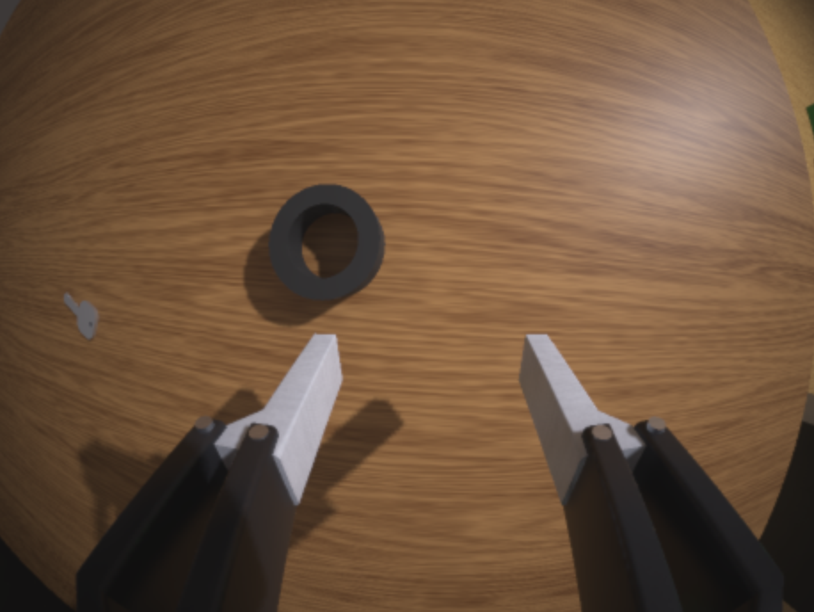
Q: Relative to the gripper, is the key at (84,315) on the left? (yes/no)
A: yes
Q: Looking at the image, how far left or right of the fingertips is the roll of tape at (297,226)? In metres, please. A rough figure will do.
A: About 0.06 metres to the left.
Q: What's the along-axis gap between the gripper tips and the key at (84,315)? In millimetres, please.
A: About 38 millimetres.
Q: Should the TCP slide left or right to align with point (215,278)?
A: Going by the photo, left.
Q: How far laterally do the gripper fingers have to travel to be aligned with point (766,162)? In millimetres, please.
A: 259 millimetres to the right, more or less.
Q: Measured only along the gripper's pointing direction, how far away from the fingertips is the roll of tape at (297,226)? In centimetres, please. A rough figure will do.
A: About 5 centimetres, forward only.
